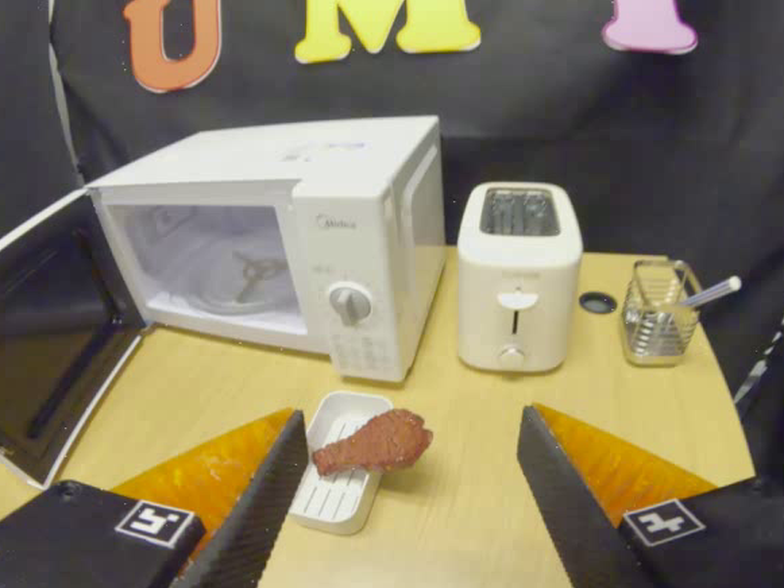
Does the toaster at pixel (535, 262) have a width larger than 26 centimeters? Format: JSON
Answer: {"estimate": false}
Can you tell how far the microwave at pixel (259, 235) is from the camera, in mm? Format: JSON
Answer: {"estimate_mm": 691}
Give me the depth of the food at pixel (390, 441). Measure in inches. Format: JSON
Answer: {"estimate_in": 11.2}
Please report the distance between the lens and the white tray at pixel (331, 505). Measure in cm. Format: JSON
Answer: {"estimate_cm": 30.4}
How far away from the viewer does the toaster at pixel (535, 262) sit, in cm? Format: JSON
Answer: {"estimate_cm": 38.3}
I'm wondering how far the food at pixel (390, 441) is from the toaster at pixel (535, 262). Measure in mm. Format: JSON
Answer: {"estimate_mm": 219}
